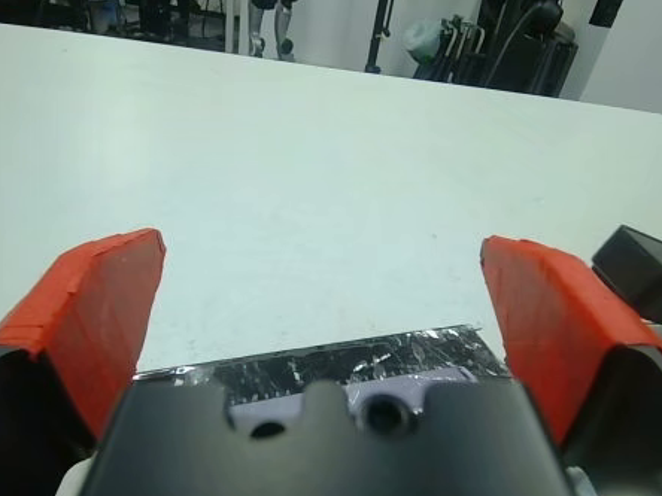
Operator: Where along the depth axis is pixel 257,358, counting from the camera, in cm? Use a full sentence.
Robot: The estimated depth of pixel 257,358 from the camera is 12.6 cm.
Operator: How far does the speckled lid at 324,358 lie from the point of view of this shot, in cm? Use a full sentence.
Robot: The distance between the lens and the speckled lid at 324,358 is 12.8 cm.
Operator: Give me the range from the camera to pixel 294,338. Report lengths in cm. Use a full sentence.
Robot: Relative to the camera, pixel 294,338 sits at a depth of 16.5 cm.
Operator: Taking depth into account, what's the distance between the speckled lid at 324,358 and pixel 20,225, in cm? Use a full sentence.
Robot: From the speckled lid at 324,358 to pixel 20,225 it is 16.9 cm.
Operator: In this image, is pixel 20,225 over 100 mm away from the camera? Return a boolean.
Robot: True
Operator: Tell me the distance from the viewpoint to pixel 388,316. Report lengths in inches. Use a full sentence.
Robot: The estimated depth of pixel 388,316 from the camera is 7.2 in.
